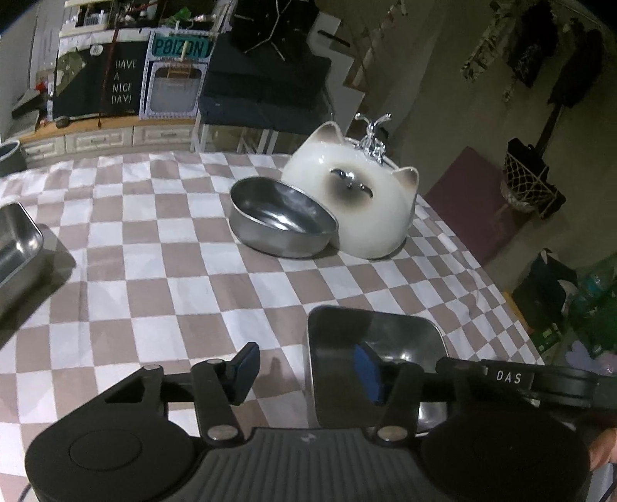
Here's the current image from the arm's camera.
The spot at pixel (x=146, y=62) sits 1.08 m from the camera.
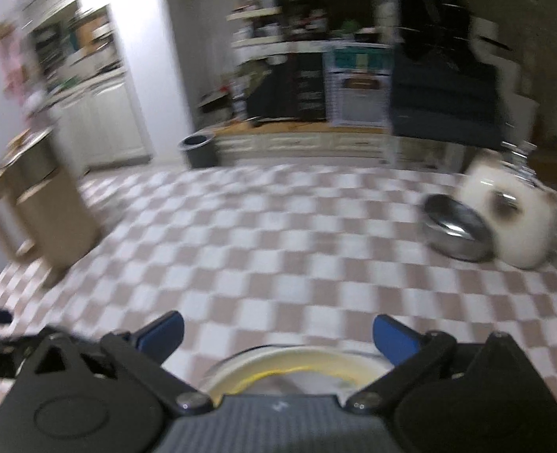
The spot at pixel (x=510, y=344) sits 0.06 m from the camera.
